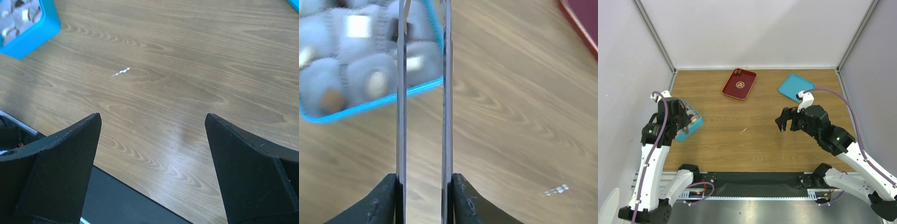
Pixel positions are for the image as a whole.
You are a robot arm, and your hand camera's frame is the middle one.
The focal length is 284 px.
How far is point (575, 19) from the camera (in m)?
0.419
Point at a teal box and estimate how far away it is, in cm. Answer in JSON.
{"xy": [366, 103], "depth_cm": 32.3}
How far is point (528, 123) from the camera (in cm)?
41.9
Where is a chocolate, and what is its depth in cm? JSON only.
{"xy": [376, 82], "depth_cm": 35.7}
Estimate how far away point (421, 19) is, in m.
0.362
